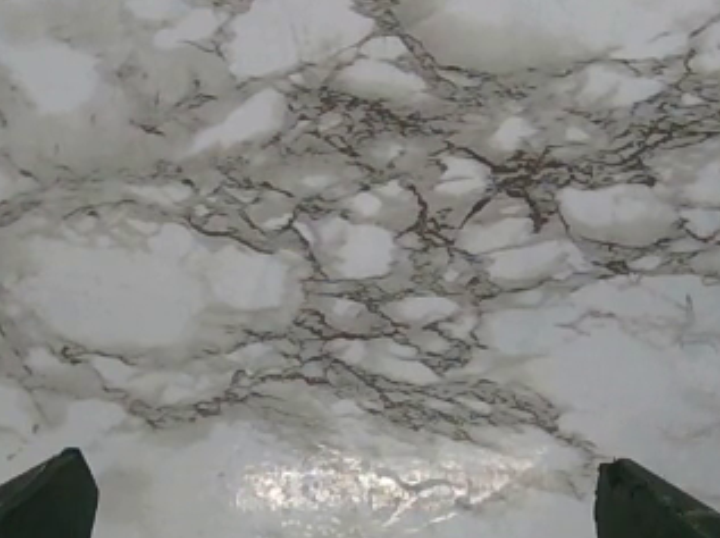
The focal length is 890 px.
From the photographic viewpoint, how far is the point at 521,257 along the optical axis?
1.037ft

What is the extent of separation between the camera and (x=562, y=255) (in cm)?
31.3

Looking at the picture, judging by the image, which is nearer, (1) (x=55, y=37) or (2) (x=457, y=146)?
(2) (x=457, y=146)

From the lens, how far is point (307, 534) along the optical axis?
0.988 feet

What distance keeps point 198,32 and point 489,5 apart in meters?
0.116

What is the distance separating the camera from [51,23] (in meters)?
0.387

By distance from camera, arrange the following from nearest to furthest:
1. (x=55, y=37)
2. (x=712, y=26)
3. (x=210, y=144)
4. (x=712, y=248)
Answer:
(x=712, y=248), (x=712, y=26), (x=210, y=144), (x=55, y=37)

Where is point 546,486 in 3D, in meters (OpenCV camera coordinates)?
(0.062, 0.073, 0.290)

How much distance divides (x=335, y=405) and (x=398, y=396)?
0.023 meters

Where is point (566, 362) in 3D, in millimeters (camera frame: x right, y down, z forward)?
(71, 32, 302)

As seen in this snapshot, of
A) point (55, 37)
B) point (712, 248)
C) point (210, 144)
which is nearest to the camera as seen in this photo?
point (712, 248)

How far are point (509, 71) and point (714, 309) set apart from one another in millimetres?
115

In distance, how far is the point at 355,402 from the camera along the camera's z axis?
1.024ft

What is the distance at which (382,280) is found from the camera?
0.324 m

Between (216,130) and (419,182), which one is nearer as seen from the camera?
(419,182)

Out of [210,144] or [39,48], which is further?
[39,48]

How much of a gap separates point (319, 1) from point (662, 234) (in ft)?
0.531

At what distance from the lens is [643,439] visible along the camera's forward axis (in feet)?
0.948

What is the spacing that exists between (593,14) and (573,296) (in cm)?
10.8

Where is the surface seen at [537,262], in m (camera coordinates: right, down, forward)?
(0.063, -0.002, 0.314)

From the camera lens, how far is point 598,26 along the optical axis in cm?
33.6

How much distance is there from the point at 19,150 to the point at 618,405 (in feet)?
0.840

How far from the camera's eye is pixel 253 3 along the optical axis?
14.55 inches
